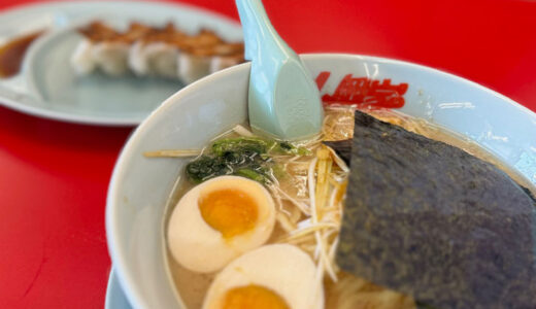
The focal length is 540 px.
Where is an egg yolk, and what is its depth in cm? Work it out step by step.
Pixel: (229, 211)
Opposite edges: (199, 203), (256, 218)
Span in the image = sqrt((256 - 199)^2 + (218 - 203)^2) = 59 px
Actual span: about 2.7 cm
Distance from the camera = focal length * actual span / span in the image = 540 * 2.7 / 59 = 24.7 cm
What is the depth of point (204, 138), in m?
0.283
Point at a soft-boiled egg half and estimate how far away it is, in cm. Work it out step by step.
Pixel: (220, 222)
Opposite edges: (171, 251), (269, 193)
Span in the image = sqrt((269 - 171)^2 + (251 - 193)^2) = 114 px
Actual span: about 5.2 cm
Distance from the camera = focal length * actual span / span in the image = 540 * 5.2 / 114 = 24.6 cm
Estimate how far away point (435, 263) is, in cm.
21.3
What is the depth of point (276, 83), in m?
0.276
